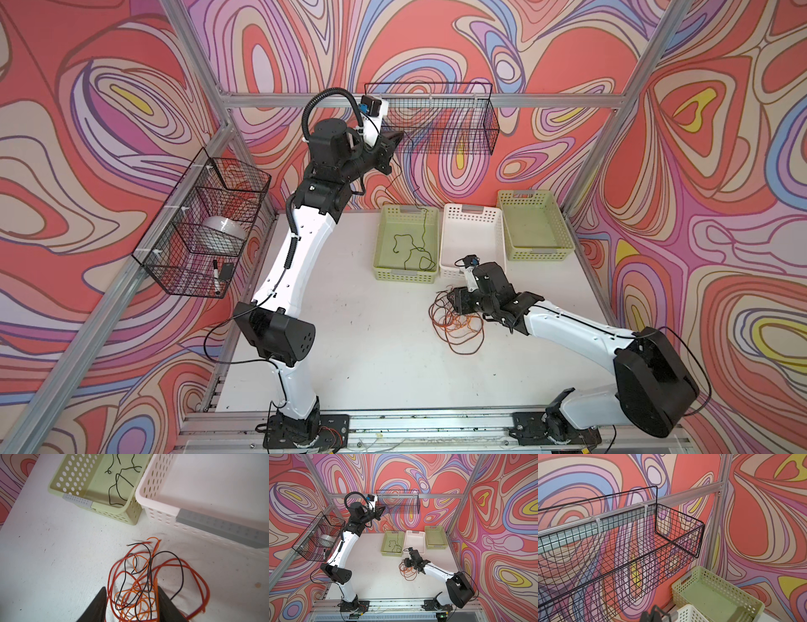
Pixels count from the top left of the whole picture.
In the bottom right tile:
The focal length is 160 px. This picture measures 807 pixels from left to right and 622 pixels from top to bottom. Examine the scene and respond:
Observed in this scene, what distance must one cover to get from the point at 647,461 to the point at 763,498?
1.565ft

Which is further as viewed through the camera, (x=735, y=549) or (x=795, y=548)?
(x=735, y=549)

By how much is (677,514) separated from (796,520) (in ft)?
1.343

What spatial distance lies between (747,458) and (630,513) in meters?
0.526

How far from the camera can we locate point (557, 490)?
0.287 metres

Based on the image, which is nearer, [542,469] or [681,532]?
[542,469]

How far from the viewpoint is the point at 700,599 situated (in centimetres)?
76.8

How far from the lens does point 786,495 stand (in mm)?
624

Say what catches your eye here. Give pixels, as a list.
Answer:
- wire basket [566, 578]

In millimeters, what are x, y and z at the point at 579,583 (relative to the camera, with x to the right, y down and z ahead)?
(-238, 108, 388)

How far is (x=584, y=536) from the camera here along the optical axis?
30.8 cm

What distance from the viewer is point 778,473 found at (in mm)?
615

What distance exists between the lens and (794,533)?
64.7cm

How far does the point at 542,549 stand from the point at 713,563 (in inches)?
31.69

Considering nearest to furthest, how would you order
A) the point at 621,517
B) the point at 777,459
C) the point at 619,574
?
the point at 621,517, the point at 619,574, the point at 777,459

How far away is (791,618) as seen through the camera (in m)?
0.757

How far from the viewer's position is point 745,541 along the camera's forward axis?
0.771 m

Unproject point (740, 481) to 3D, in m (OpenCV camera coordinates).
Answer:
(0.271, -0.220, 0.701)
